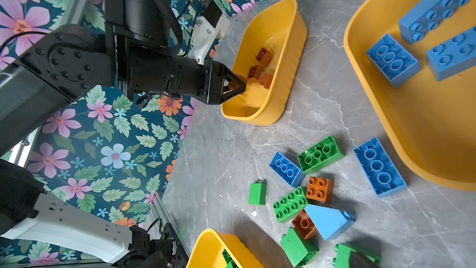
Q: If this picture were rotated 90 degrees counterclockwise, which of the oblong green lego at pixel (290,205) or the stray green brick at pixel (323,153) would be further left? Answer in JSON.
A: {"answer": "the stray green brick"}
Q: If the stray green brick at pixel (323,153) slid straight away from the gripper, which way would it move across this image, left or right? Answer in JSON.
A: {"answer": "right"}
